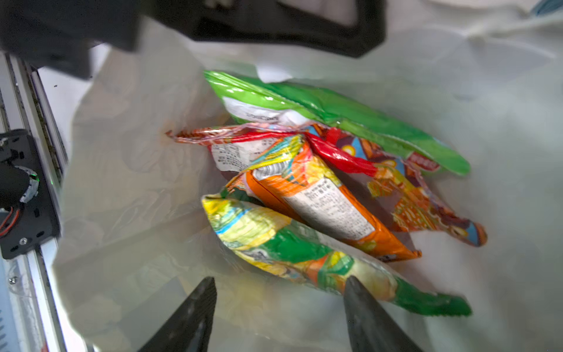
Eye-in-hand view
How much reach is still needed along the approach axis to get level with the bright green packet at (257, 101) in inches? 2.6
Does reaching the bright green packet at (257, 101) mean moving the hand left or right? left
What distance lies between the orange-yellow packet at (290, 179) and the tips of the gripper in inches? 2.6
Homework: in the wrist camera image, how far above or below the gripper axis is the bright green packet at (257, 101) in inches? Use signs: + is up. 2.8
